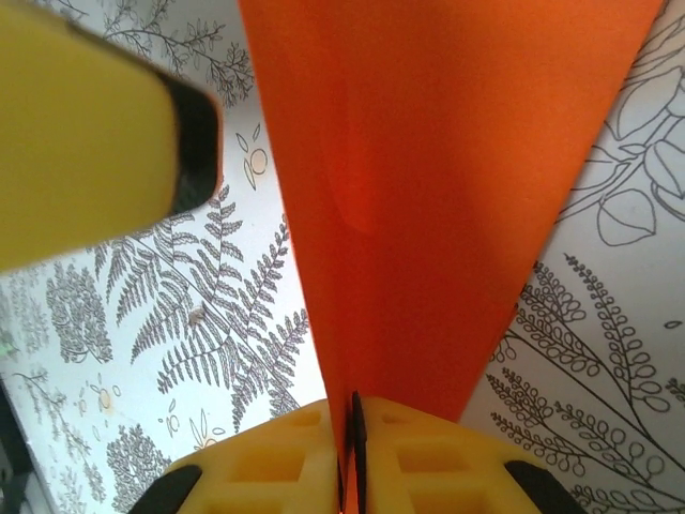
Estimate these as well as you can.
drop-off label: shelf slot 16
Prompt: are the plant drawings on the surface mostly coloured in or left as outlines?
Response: mostly left as outlines

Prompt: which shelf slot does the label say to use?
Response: The label says shelf slot 16.

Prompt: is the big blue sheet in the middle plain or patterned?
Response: The big sheet is orange, not blue, and it's plain.

Prompt: Tell me which of the surface at (474,221) and the surface at (273,221) is more distant from the lens.
Response: The surface at (273,221).

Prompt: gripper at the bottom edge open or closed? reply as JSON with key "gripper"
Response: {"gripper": "closed"}

Prompt: The surface at (273,221) to the orange paper at (428,182), how far?
Response: Roughly 51 millimetres.

